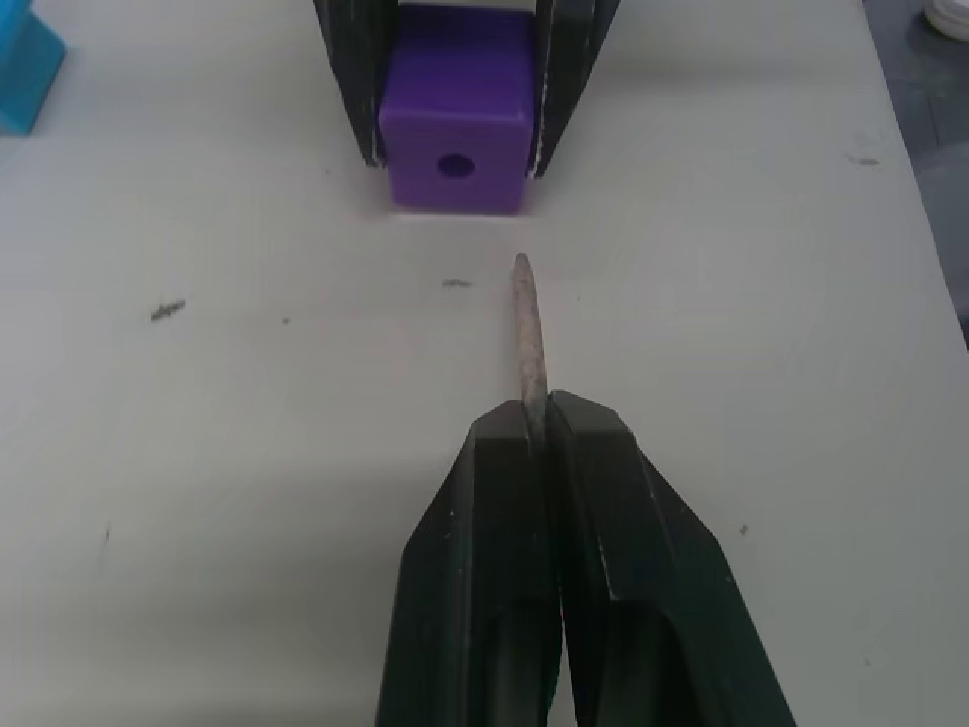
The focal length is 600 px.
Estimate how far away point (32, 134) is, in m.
0.14
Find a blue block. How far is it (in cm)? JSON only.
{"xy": [32, 52], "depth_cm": 14.1}
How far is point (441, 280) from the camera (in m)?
0.12
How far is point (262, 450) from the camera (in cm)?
11.3
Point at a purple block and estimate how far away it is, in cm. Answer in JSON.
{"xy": [459, 94], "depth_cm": 10.8}
